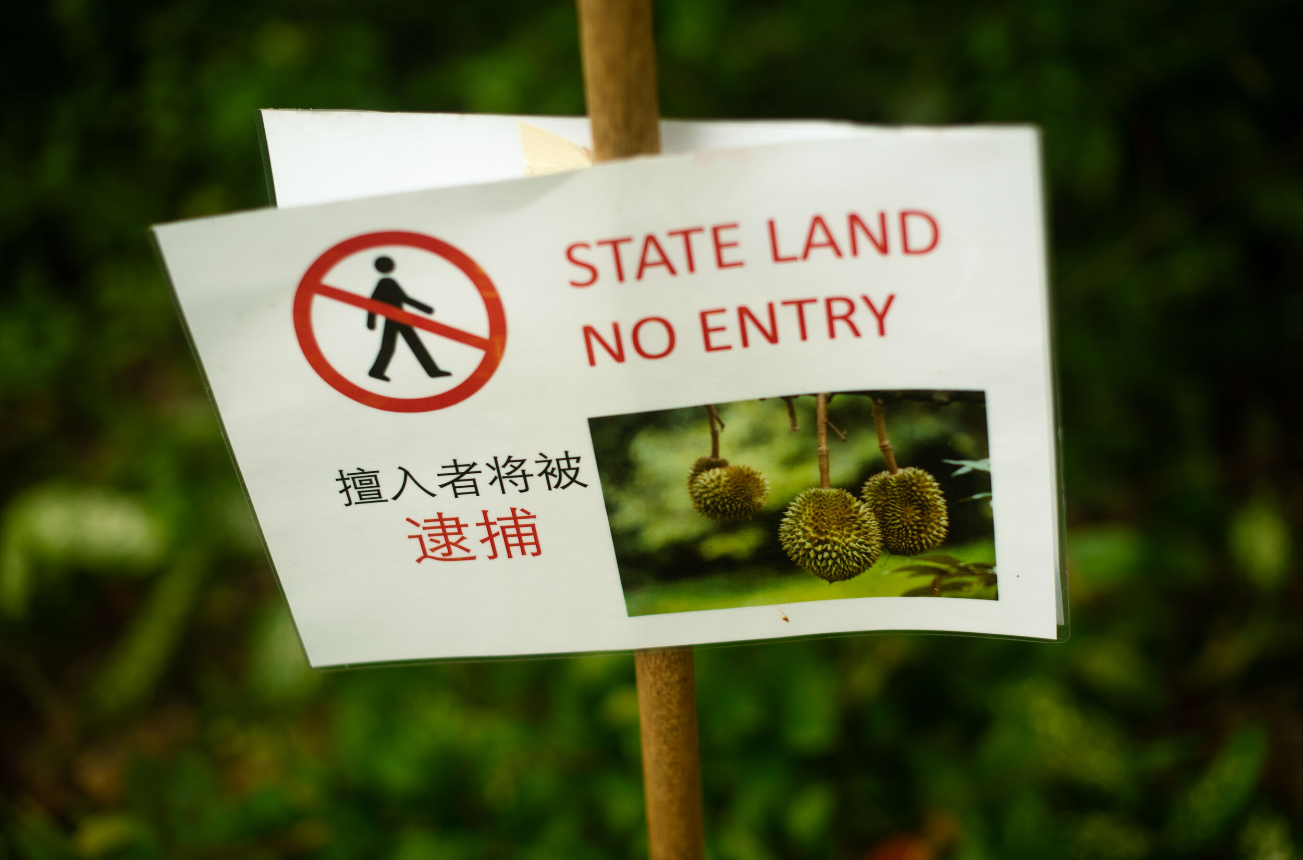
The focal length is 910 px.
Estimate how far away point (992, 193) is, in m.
0.29
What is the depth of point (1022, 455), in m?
0.32
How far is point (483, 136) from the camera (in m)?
0.33
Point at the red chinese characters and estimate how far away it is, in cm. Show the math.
Location: (493, 529)
Edges: (409, 538), (537, 533)
Apparent size = √((537 − 409)² + (538 − 533)²) = 128 px
True size ≈ 4.9 cm
Depth = focal length × true size / apparent size = 910 × 4.9 / 128 = 34.8 cm
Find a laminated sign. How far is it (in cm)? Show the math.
Location: (644, 399)
Edges: (220, 412), (1048, 386)
Apparent size = √((1048 − 220)² + (412 − 386)²) = 828 px
True size ≈ 29.2 cm
Depth = focal length × true size / apparent size = 910 × 29.2 / 828 = 32.1 cm
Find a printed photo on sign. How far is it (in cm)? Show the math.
Location: (777, 504)
Edges: (609, 508), (988, 493)
Apparent size = √((988 − 609)² + (508 − 493)²) = 379 px
True size ≈ 13.9 cm
Depth = focal length × true size / apparent size = 910 × 13.9 / 379 = 33.4 cm
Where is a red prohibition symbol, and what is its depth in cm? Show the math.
Location: (399, 317)
Edges: (295, 293), (503, 345)
Apparent size = √((503 − 295)² + (345 − 293)²) = 214 px
True size ≈ 7.4 cm
Depth = focal length × true size / apparent size = 910 × 7.4 / 214 = 31.5 cm
